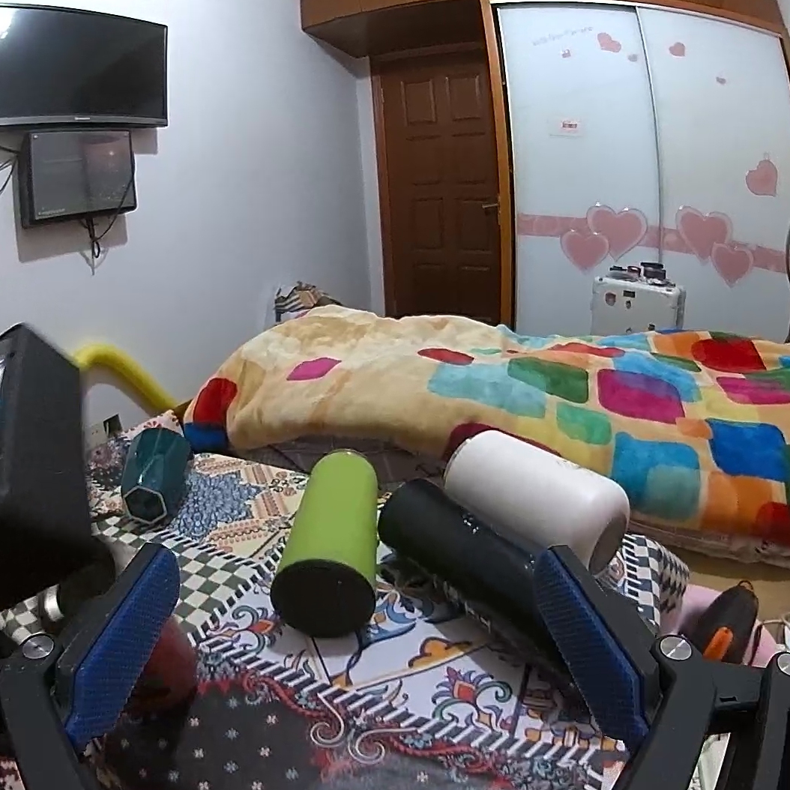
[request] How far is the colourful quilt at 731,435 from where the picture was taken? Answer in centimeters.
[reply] 54.4 centimeters
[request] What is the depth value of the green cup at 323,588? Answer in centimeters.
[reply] 26.0 centimeters
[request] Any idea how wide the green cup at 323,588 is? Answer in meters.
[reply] 0.058 meters
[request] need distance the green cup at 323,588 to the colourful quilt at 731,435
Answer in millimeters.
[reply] 673 millimeters
